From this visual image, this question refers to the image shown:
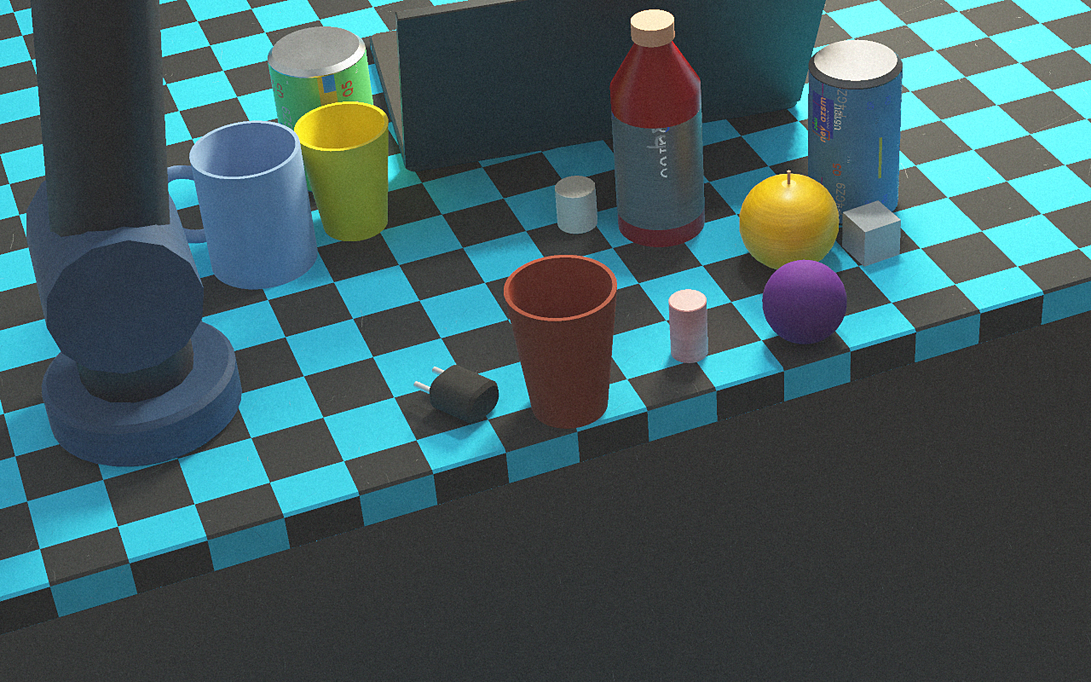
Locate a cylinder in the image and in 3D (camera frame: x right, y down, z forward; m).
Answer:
(576,205), at (0.023, -0.099, 1.528)

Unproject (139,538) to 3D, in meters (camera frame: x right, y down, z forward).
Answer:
(-0.254, 0.123, 1.306)

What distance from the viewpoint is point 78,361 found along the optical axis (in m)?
1.310

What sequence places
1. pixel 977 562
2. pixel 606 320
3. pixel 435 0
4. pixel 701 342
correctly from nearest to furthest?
pixel 606 320, pixel 701 342, pixel 435 0, pixel 977 562

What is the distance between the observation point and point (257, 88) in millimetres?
1752

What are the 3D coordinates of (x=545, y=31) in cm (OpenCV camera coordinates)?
(0.0, -22.1, 149.7)

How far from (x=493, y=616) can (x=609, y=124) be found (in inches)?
37.12

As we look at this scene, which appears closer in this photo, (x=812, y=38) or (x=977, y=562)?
(x=812, y=38)

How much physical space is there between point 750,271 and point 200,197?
0.395 m

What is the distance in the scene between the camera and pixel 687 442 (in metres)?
2.655

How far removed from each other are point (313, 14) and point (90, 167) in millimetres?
626

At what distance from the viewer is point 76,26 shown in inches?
47.47

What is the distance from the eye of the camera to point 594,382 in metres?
1.342

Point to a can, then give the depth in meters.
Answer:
(855, 123), 1.469 meters

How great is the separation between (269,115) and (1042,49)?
63.5 centimetres

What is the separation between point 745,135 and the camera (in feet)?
5.369

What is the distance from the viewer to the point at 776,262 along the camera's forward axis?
4.794ft

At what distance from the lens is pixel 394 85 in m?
1.715

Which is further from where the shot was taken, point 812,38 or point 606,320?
point 812,38
